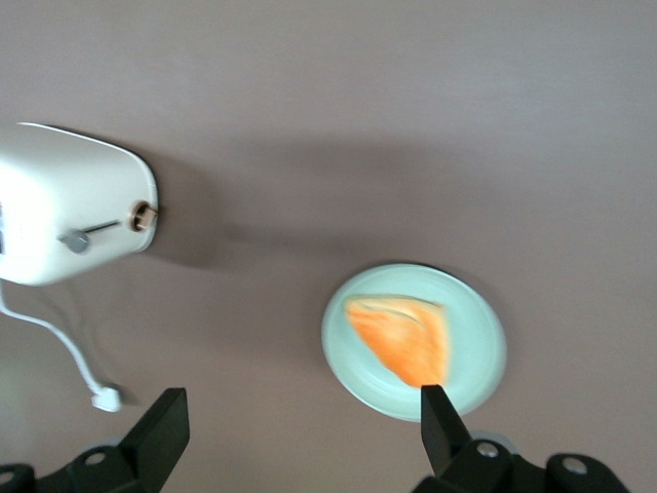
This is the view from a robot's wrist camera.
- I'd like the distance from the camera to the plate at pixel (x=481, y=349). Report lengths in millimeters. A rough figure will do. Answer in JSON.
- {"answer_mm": 444}
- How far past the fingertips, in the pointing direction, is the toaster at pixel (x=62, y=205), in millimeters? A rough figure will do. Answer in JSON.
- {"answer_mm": 225}
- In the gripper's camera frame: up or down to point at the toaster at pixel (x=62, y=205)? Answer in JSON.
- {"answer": "up"}
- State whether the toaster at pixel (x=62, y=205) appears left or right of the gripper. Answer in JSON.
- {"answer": "left"}
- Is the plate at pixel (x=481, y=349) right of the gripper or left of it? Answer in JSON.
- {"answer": "right"}
